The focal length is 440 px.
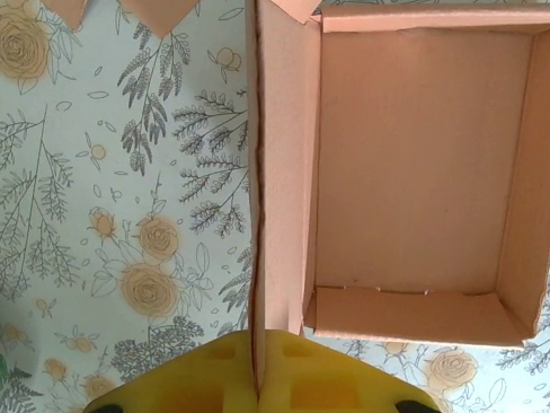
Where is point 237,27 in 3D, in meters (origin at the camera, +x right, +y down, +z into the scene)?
(-0.020, -0.093, 0.225)

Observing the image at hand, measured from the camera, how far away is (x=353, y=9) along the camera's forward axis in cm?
18.3

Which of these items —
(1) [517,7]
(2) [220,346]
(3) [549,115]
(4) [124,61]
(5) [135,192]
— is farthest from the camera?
(5) [135,192]

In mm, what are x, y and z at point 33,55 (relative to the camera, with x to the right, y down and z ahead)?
(-142, -88, 247)

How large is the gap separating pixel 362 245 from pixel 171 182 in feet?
0.384

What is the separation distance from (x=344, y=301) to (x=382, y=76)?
120 mm

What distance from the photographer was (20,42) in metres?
0.245

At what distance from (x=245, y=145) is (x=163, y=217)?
2.82 inches

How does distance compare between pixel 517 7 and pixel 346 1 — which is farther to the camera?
pixel 346 1

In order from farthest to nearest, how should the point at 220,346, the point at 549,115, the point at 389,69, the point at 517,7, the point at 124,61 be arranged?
1. the point at 124,61
2. the point at 389,69
3. the point at 549,115
4. the point at 517,7
5. the point at 220,346

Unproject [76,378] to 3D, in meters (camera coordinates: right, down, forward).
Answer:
(-0.154, 0.133, 0.336)

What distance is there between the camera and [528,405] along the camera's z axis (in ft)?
0.920

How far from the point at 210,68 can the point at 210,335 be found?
175 millimetres

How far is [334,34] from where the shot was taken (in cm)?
21.5

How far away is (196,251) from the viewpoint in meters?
0.278

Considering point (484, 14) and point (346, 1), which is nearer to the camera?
point (484, 14)

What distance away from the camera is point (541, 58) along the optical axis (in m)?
0.198

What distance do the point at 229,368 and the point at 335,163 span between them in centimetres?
17.1

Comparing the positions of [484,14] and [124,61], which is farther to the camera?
[124,61]

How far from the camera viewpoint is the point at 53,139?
0.265 m

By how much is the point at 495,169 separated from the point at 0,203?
0.304 meters

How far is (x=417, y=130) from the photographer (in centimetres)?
22.3

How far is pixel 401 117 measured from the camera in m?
0.222
